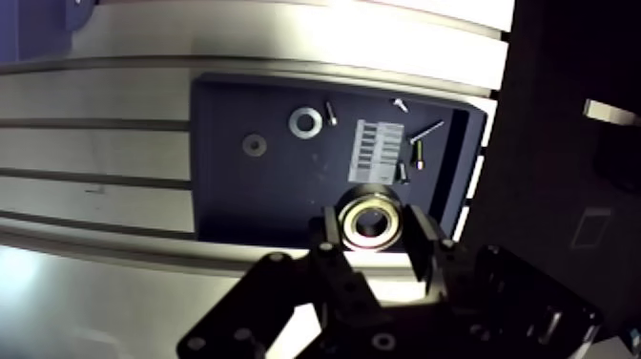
What's the length of the vector from the striped label at (377,151) to the dark tray at (239,201)?

11.4 cm.

11 cm: is the striped label at (377,151) farther than that from the camera? (Y/N)

Y.

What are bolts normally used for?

Fastening parts together.

Is the separation between the shiny bearing at (374,221) and the camera under 10 cm? (Y/N)

N.

How far is the smaller washer at (255,145) to the shiny bearing at (374,221)?

12.1 cm.

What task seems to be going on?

A gripper seems to be picking up or placing a round metal part at the tray.

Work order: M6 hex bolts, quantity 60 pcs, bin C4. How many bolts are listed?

The work order lists 60 pcs of M6 hex bolts.

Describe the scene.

A dark blue tray sits on a slotted metal table, holding flat metal rings, a few small fasteners and a pale label with dark stripes. In front of it, a black gripper is at a shiny ring-shaped metal part. The area to the right is very dark.

